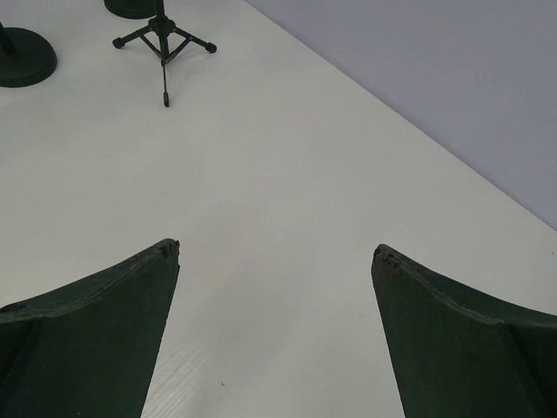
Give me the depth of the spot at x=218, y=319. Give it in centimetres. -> ~41 centimetres
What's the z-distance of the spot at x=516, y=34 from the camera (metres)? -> ~0.47 metres
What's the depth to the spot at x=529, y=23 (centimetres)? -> ~45 centimetres
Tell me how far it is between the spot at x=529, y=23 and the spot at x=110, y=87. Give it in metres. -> ~0.63 metres
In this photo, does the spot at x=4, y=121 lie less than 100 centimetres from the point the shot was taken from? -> yes
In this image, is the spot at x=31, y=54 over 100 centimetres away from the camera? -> no
